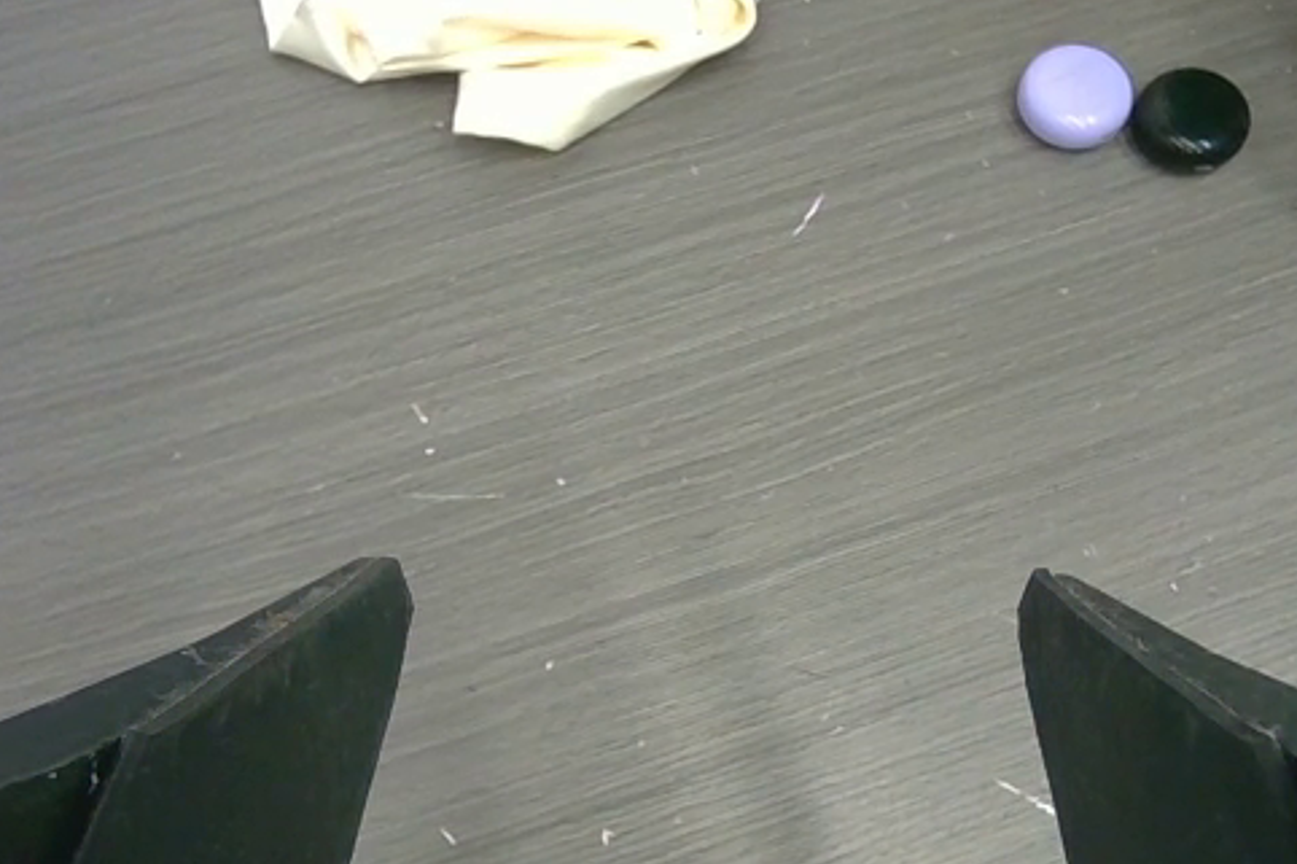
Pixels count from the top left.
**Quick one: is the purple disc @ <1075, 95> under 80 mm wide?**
Yes.

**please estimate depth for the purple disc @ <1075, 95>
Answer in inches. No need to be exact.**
18 in.

